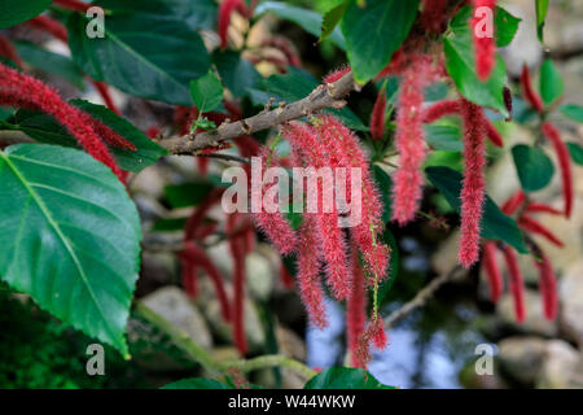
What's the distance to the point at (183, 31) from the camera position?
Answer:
113.5 cm
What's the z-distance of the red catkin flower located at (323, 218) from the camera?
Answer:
75.2 cm
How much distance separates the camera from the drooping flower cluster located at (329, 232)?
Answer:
75.1 cm
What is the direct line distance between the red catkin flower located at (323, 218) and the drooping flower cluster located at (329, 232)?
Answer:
1.4 cm
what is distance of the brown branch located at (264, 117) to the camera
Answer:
81.5 cm
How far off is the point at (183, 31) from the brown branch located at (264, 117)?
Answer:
36.9 cm
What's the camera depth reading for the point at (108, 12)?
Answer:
112.4 cm
